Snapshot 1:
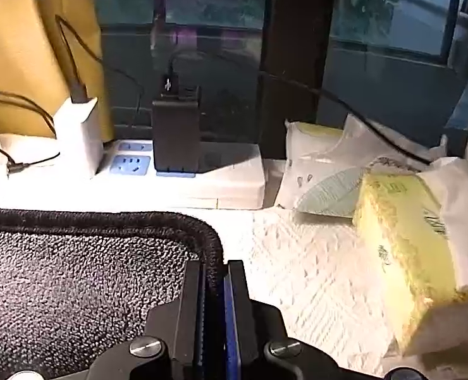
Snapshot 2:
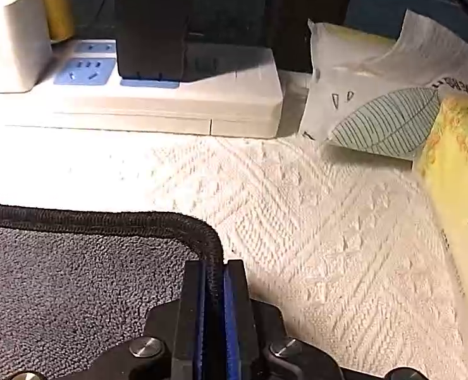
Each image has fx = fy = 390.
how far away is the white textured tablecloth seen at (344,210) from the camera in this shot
Roughly 19.3 cm.
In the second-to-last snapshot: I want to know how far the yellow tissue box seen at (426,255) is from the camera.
Roughly 19.5 cm.
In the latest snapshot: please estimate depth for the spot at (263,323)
Roughly 9.3 cm.
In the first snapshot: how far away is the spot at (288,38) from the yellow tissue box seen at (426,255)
Roughly 30.0 cm.
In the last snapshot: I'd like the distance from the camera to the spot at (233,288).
Roughly 10.4 cm.
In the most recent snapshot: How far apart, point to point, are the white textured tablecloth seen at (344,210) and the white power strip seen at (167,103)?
Roughly 11.1 cm.
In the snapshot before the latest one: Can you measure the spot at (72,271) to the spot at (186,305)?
Roughly 6.9 cm.
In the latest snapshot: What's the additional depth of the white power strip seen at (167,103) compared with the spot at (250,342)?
Roughly 12.6 cm.
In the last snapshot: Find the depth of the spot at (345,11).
Roughly 32.3 cm.
